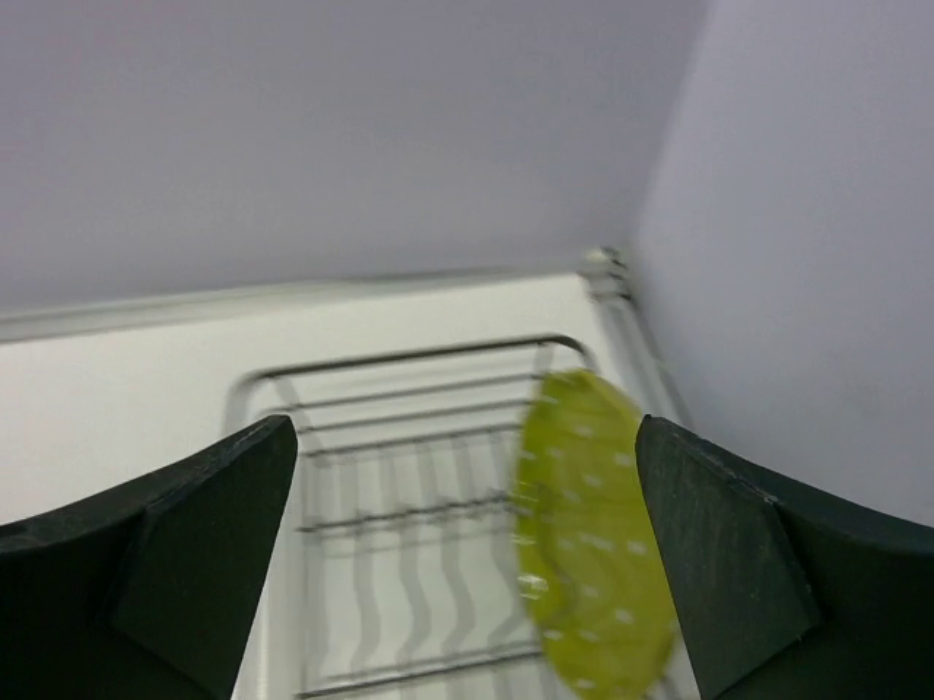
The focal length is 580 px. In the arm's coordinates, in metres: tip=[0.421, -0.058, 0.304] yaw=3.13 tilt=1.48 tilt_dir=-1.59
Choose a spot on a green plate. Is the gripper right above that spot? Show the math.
Green plate: at (591, 575)
Where the gripper would land: (453, 635)
Error right in the picture ≈ 0.083 m
Error up in the picture ≈ 0.021 m
Picture right, in the arm's axes = (cos(yaw), sin(yaw)) = (cos(3.13), sin(3.13)) = (-1.000, 0.012)
Picture up, in the arm's axes = (-sin(yaw), cos(yaw)) = (-0.012, -1.000)
Move = error right × picture right + error up × picture up = 0.083 × (-1.000, 0.012) + 0.021 × (-0.012, -1.000) = (-0.083, -0.020) m
Target = tip + move = (0.421, -0.058) + (-0.083, -0.020) = (0.338, -0.078) m
Distance to move = √((-0.083)² + (-0.020)²) = 0.085 m
Lined up (within 0.02 m)? 0.085 ≥ 0.02, so no
